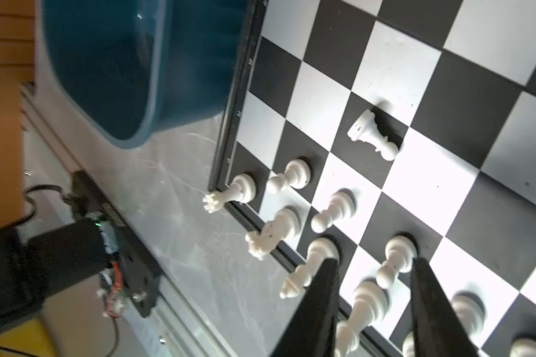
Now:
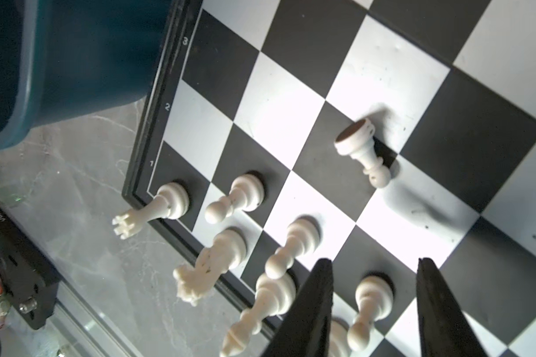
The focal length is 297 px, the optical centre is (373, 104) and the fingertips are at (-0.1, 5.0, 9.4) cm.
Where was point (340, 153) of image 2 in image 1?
[352, 139]
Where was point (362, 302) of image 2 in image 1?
[390, 254]
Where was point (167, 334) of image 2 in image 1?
[241, 317]
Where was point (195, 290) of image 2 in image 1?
[261, 248]
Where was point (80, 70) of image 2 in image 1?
[183, 88]
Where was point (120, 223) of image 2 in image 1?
[208, 200]
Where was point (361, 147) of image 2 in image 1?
[367, 131]
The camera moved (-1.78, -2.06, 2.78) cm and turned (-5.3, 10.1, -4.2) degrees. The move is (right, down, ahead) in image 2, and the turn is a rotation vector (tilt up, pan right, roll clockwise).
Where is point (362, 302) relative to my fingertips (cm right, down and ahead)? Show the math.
Same point in image 1: (390, 254)
Lens distortion: small
Without the rotation = (390, 254) rotated by (5.3, -10.1, 4.2) degrees = (328, 221)
Parallax in y = 221 - 302 = -81 px
Pixels from centre = 221 - 104 = 117 px
Depth = (focal length * move down - pixels from centre * move ahead) / parallax = (297 * (-2.06) - 117 * 2.78) / (-81) = (-611.82 - 325.26) / (-81) = -937.08 / (-81) = 11.6 cm
Right of the camera ~ -0.4 cm
Down from the camera ~ 7.3 cm
From the fingertips = (right, down, depth) - fingertips = (-0.4, 7.3, 11.6) - (-0.1, 5.0, 9.4) = (-0.3, 2.3, 2.2) cm
Would closing now pinch that exact spot? no
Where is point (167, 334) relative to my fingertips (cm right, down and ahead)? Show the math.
Same point in image 1: (241, 317)
Lens distortion: small
Without the rotation = (241, 317) rotated by (5.3, -10.1, 4.2) degrees = (167, 285)
Parallax in y = 285 - 334 = -49 px
Pixels from centre = 285 - 104 = 181 px
Depth = (focal length * move down - pixels from centre * move ahead) / parallax = (297 * (-2.06) - 181 * 2.78) / (-49) = (-611.82 - 503.18) / (-49) = -1115 / (-49) = 22.8 cm
Right of the camera ~ -15.8 cm
Down from the camera ~ 16.6 cm
From the fingertips = (right, down, depth) - fingertips = (-15.8, 16.6, 22.8) - (-0.1, 5.0, 9.4) = (-15.7, 11.6, 13.4) cm
Would closing now pinch that exact spot? no
